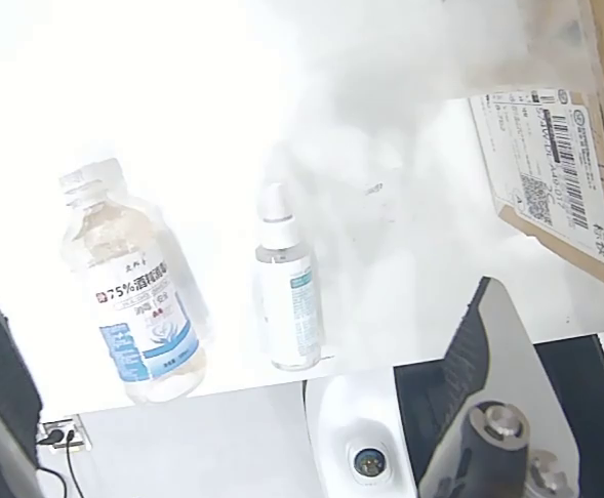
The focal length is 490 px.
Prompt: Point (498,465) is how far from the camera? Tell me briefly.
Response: Approximately 8.0 centimetres.

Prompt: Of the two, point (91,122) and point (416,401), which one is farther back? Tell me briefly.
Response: Point (416,401) is farther.

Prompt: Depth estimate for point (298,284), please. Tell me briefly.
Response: Looks like 35.0 centimetres.

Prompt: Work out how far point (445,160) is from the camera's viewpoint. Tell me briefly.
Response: Approximately 36.1 centimetres.

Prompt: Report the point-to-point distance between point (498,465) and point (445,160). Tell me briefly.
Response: The distance is about 30.5 centimetres.

